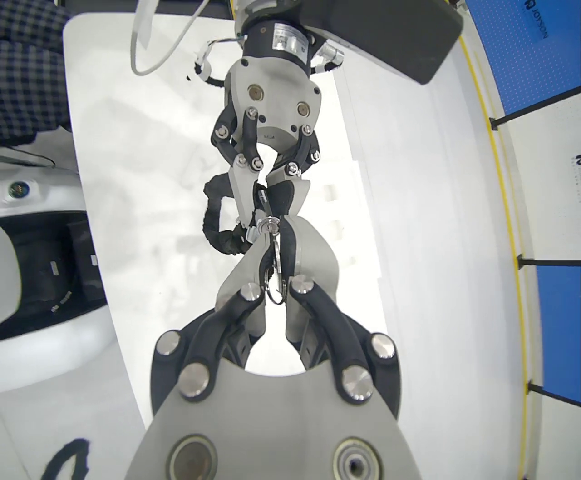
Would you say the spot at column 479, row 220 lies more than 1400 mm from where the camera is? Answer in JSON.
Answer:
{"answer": true}
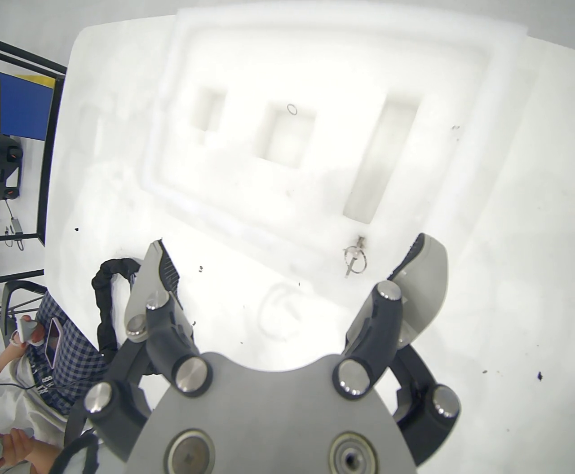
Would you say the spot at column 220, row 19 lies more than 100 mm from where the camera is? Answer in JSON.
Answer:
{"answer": true}
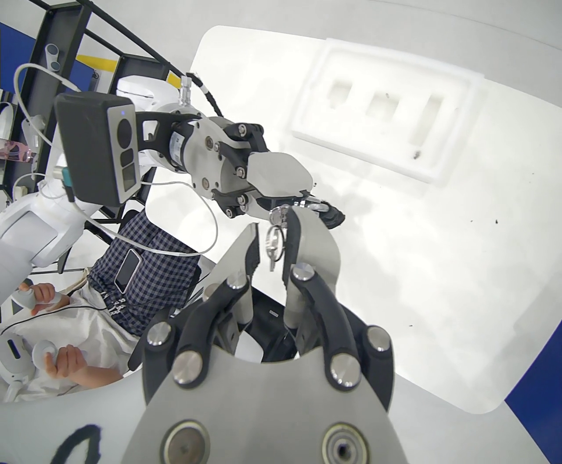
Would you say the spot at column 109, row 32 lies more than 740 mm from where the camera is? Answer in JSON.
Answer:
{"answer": true}
